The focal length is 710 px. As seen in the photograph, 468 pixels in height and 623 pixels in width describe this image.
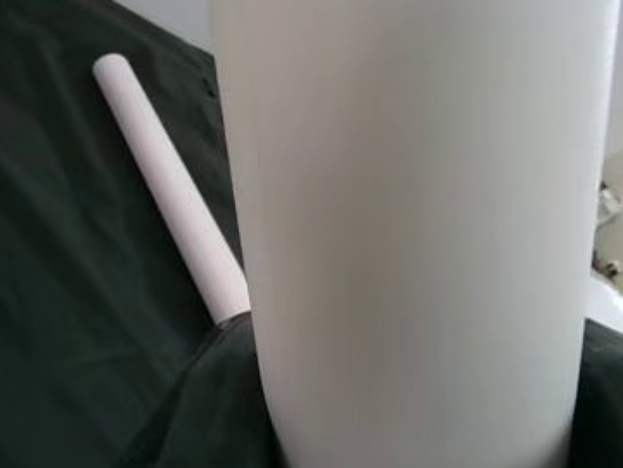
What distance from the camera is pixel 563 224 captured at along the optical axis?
59mm

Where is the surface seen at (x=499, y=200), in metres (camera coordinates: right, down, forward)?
(0.015, -0.003, 0.056)

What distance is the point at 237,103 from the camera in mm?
63

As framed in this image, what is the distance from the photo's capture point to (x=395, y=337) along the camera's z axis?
5.8 centimetres

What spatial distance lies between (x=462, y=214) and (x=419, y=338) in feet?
0.04

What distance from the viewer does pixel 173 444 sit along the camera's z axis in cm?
6.3

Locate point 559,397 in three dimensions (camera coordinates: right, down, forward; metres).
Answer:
(0.023, 0.015, 0.063)

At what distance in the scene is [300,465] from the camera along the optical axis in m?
0.07

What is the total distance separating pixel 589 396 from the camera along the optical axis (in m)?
0.07

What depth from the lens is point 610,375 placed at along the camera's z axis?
0.07 metres

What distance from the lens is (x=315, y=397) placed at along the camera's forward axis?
6.3 centimetres

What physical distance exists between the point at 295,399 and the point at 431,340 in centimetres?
1.5

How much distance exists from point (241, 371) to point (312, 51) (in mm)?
33

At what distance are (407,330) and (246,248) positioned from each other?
1.8 cm

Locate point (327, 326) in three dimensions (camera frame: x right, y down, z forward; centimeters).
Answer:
(0.1, 0.8, 6.0)

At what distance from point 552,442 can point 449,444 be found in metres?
0.01

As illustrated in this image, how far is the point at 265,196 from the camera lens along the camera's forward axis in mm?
62
